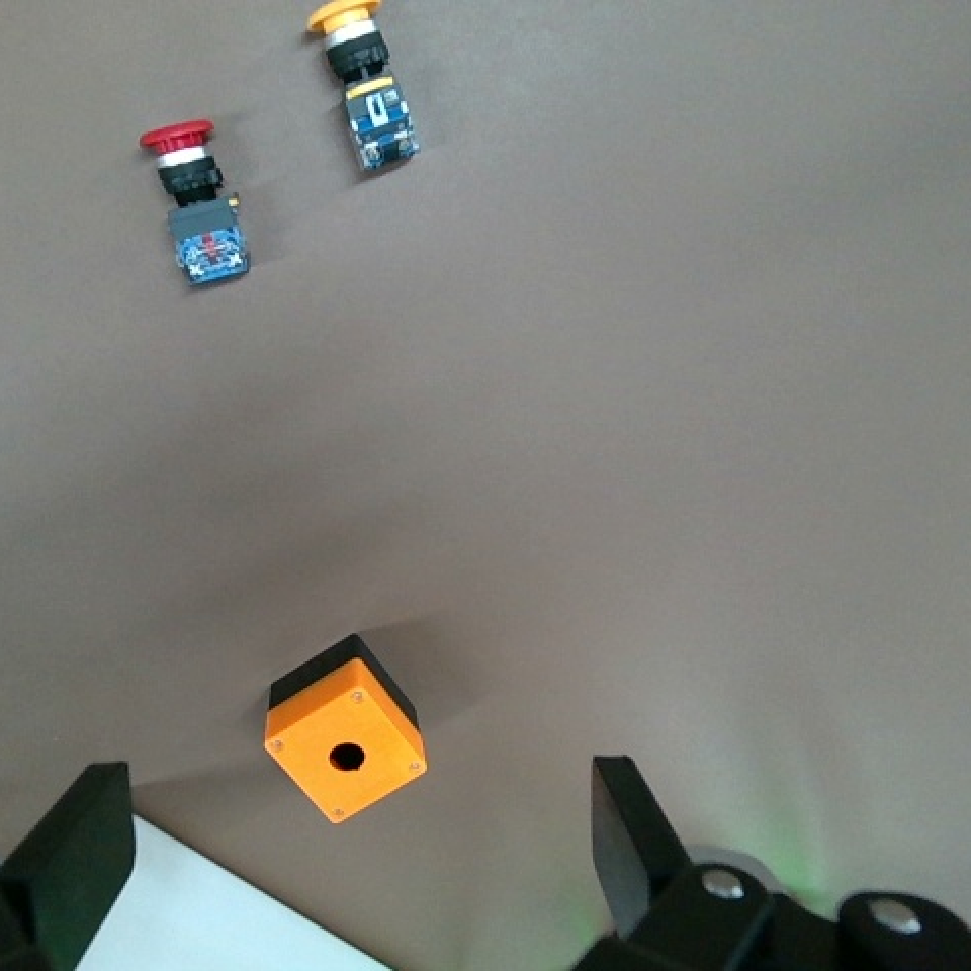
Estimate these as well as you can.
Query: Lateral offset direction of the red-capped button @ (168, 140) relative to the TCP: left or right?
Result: Horizontally, the red-capped button @ (168, 140) is offset from the gripper to the left.
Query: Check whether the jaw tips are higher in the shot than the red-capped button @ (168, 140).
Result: No.
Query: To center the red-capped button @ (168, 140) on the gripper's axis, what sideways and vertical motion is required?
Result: The alignment correction needed for the red-capped button @ (168, 140) in the gripper frame is 108 millimetres left and 205 millimetres up.
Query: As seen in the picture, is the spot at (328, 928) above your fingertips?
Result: No.
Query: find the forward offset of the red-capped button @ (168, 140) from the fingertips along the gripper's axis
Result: Projected onto the approach axis, the distance from the fingertips to the red-capped button @ (168, 140) comes to 247 millimetres.
